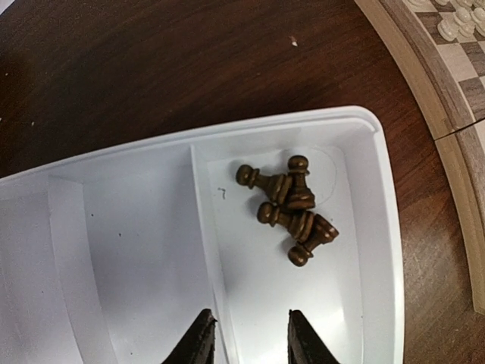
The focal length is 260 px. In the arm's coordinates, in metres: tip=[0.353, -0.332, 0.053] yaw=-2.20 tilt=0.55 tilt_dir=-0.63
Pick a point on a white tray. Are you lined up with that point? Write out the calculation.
White tray: at (129, 238)
Where the gripper would land: (251, 296)
Gap right in the image ≈ -0.070 m
Gap up in the image ≈ 0.030 m
Image right, in the arm's axes = (cos(yaw), sin(yaw)) = (cos(-2.20), sin(-2.20)) = (-0.589, -0.808)
Image up, in the arm's axes = (-sin(yaw), cos(yaw)) = (0.808, -0.589)
Move = gap right · image right + gap up · image up = -0.070 · (-0.589, -0.808) + 0.030 · (0.808, -0.589) = (0.065, 0.039) m
New position = tip + move = (0.353, -0.332) + (0.065, 0.039) = (0.418, -0.293) m
Distance to move = √(0.065² + 0.039²) = 0.076 m
Lined up (within 0.02 m)? 0.076 ≥ 0.02, so no
